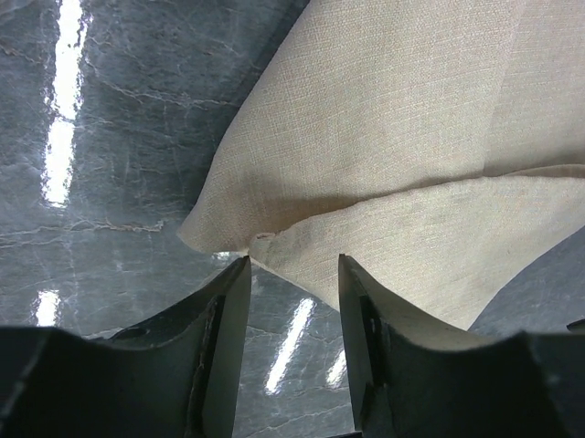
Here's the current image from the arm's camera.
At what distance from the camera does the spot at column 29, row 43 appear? 0.11 m.
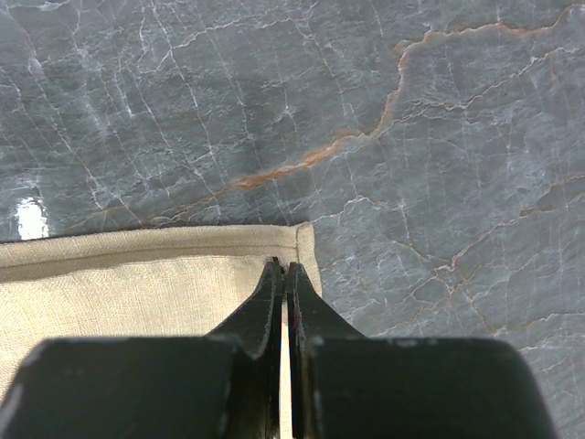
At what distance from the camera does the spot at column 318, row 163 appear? 0.17 m.
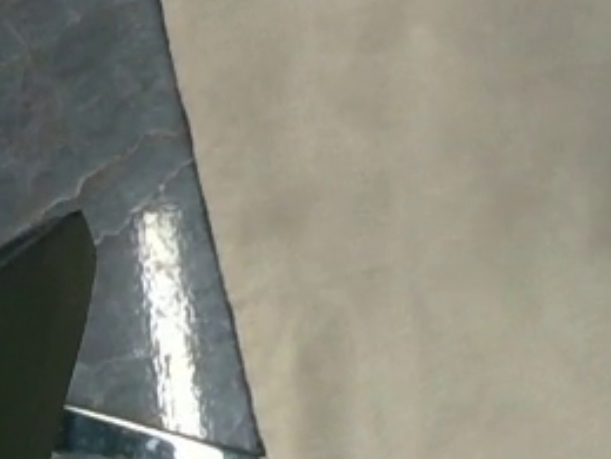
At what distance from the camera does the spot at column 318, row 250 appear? 0.41 m.
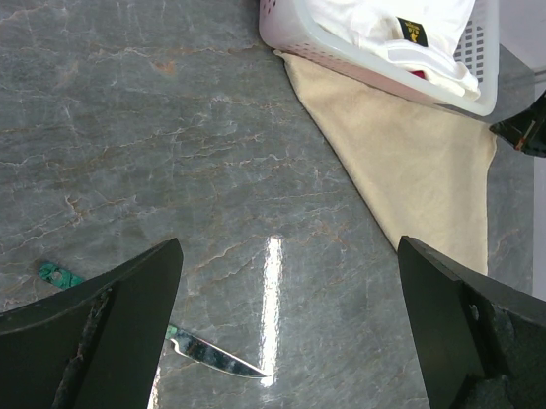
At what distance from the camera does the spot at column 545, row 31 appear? 0.70 m.
